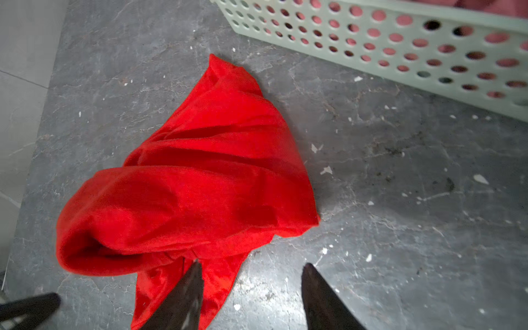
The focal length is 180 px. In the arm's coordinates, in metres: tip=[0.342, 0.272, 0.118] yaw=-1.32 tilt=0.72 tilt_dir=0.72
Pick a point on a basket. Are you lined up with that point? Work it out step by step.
Basket: pixel (453, 52)
Where the gripper would land if it went straight down: (285, 237)
Gap right in the image ≈ 0.117 m
Gap up in the image ≈ 0.118 m
Image right, in the arm's axes = (cos(yaw), sin(yaw)) = (cos(-1.32), sin(-1.32)) = (0.248, -0.969)
Image up, in the arm's axes = (-sin(yaw), cos(yaw)) = (0.969, 0.248)
Move = gap right × image right + gap up × image up = 0.117 × (0.248, -0.969) + 0.118 × (0.969, 0.248) = (0.143, -0.084) m
New position = tip + move = (0.342, 0.272) + (0.143, -0.084) = (0.485, 0.188) m
Distance to move = √(0.143² + (-0.084)²) = 0.166 m
Lined up (within 0.02 m)? 0.166 ≥ 0.02, so no
